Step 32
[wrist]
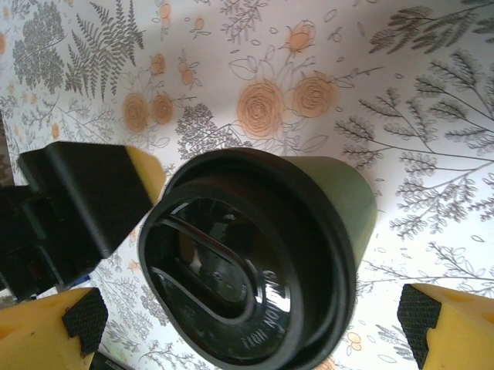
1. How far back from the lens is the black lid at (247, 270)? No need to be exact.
~96mm
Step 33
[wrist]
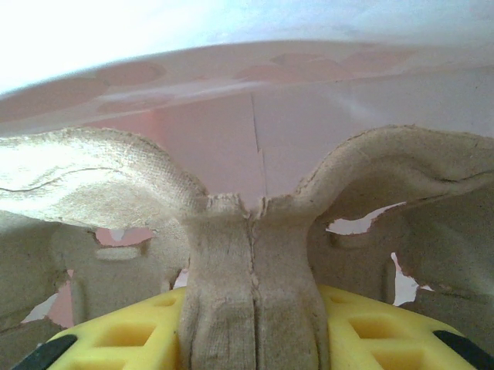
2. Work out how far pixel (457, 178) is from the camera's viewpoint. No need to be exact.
~86mm
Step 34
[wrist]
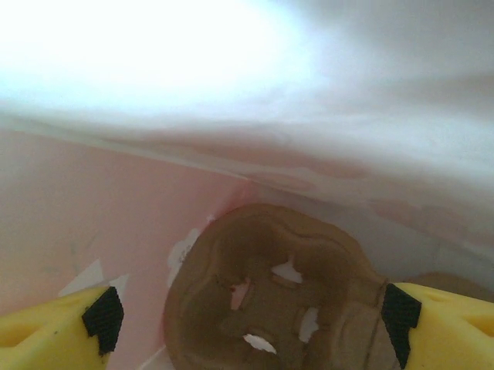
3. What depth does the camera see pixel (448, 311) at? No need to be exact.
~70mm
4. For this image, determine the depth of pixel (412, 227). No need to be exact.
~196mm
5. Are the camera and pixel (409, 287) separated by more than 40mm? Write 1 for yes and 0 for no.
1
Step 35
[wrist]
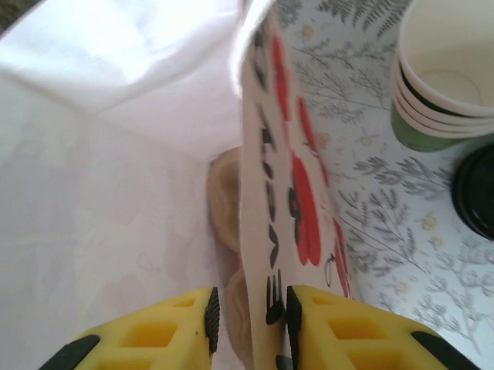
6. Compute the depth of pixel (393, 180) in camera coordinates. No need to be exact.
~304mm
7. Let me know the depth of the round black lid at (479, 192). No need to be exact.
~257mm
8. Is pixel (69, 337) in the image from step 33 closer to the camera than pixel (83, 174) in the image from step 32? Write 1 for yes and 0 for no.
1
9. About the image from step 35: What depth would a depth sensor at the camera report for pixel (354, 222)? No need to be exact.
~311mm
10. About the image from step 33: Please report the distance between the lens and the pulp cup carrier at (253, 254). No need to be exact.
~70mm
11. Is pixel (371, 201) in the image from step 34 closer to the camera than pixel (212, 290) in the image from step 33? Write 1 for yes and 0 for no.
0
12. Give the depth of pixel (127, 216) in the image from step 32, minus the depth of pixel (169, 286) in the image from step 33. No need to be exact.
48mm
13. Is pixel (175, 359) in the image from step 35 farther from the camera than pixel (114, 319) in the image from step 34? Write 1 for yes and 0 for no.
0
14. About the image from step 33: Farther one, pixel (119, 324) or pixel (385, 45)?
pixel (385, 45)
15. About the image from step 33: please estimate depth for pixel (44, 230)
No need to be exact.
~107mm
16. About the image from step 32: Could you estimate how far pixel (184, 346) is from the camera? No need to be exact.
~323mm
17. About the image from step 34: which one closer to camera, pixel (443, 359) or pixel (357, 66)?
pixel (443, 359)
